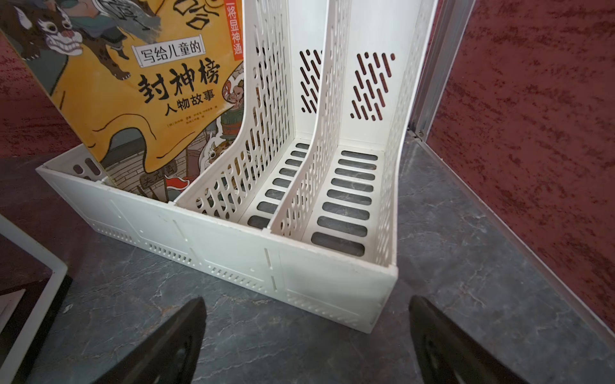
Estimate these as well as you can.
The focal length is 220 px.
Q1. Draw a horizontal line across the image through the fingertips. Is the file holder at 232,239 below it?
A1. No.

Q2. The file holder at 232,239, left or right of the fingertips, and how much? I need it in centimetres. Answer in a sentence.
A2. The left/right displacement of the file holder at 232,239 relative to the tool tip is 5.3cm to the left.

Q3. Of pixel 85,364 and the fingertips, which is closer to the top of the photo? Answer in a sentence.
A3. The fingertips are closer to the top edge than pixel 85,364.

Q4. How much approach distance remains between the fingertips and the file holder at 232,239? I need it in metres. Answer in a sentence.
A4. To be level with the file holder at 232,239, the gripper must still advance 0.062m.

